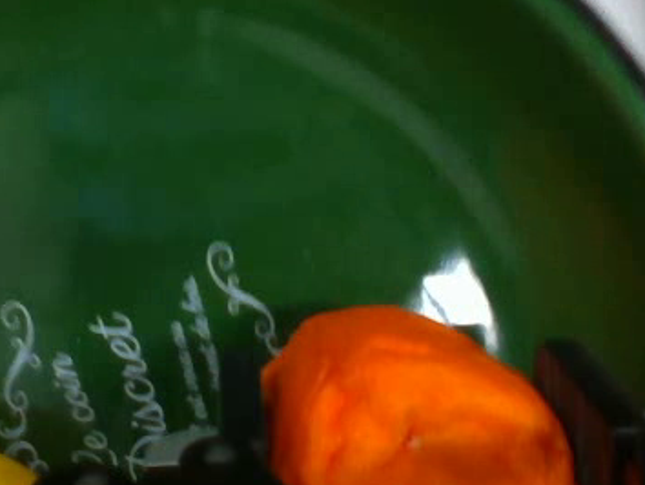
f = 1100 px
How far away from the viewer does the orange fruit at 423,440 sit?
172 mm

In this picture, how far from the camera is the spot at pixel 614,108?
217 mm

is the spot at pixel 350,474 closer than 200 mm to the camera
True or false?
true

